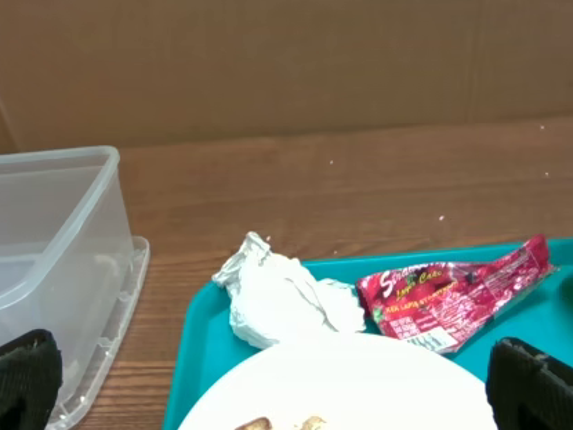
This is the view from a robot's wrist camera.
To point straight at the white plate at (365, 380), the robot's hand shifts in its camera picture down.
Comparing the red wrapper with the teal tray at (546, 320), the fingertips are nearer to the red wrapper.
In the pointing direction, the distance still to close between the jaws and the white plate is 11.3 cm.
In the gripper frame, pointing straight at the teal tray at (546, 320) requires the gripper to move down.
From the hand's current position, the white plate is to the right.
